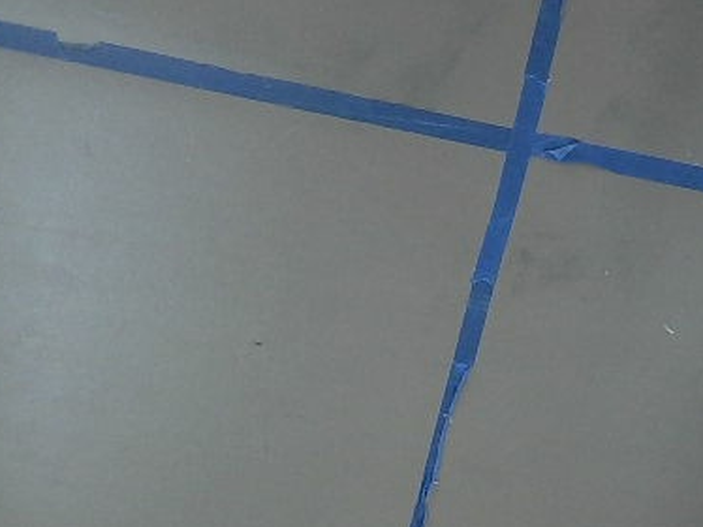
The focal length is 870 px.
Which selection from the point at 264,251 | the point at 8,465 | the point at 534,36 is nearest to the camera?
the point at 534,36

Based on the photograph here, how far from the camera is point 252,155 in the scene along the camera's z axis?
36.4 cm

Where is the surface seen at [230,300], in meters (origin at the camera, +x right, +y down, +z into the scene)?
(-0.052, 0.016, 0.380)

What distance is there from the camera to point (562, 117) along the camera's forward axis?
36.0cm

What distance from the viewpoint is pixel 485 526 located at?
41.1cm

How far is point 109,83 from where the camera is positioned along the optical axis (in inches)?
14.05

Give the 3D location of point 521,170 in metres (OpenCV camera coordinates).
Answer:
(0.071, -0.039, 0.366)

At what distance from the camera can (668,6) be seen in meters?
0.349

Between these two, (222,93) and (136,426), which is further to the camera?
(136,426)

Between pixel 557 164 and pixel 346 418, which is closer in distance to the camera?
pixel 557 164

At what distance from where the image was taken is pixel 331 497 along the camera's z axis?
1.334ft

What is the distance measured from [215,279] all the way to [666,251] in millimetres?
196

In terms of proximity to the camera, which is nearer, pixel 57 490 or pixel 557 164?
pixel 557 164

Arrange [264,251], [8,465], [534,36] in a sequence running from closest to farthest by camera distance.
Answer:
[534,36] → [264,251] → [8,465]

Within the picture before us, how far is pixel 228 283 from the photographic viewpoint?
0.379 metres

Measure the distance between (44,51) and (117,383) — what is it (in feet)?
0.462

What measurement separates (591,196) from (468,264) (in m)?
0.059

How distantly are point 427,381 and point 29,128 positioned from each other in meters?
0.197

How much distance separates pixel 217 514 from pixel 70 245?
14.1 cm

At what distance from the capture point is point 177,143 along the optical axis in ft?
1.191

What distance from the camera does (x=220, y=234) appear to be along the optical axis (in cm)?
37.3

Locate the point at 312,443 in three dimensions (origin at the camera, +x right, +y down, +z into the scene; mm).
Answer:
(-18, 83, 399)

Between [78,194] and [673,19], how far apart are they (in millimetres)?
251
